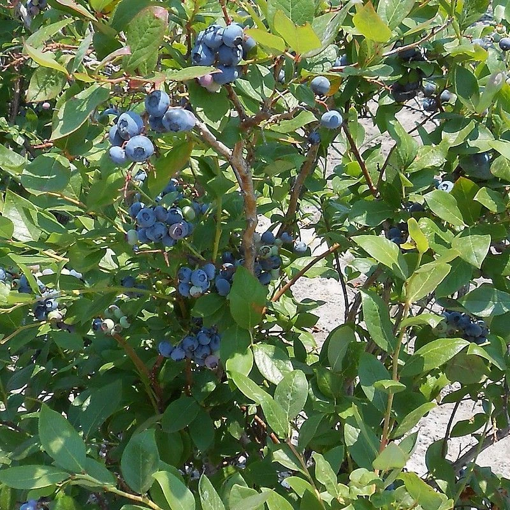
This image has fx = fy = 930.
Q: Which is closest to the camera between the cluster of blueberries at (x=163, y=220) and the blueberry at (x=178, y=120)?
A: The blueberry
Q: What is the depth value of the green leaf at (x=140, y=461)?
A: 540 mm
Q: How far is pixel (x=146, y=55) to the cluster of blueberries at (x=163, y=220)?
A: 143 mm
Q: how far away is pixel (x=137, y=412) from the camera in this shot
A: 706 mm
